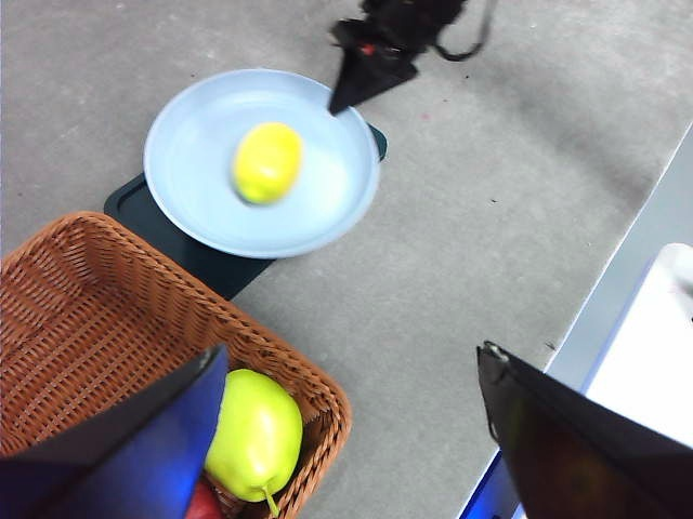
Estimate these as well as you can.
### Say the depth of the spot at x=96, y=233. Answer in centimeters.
41.0 centimeters.

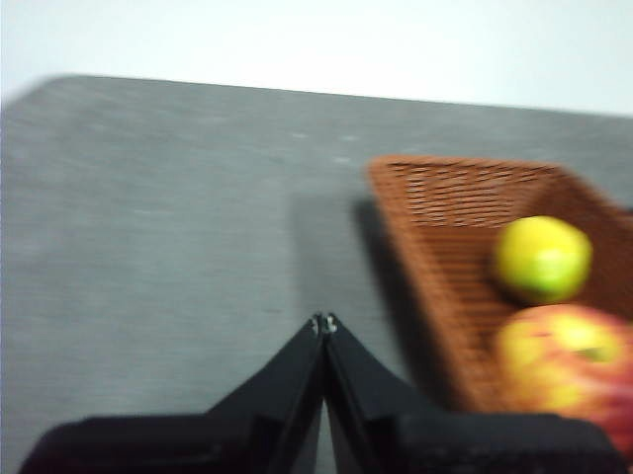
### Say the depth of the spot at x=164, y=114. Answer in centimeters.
58.5 centimeters.

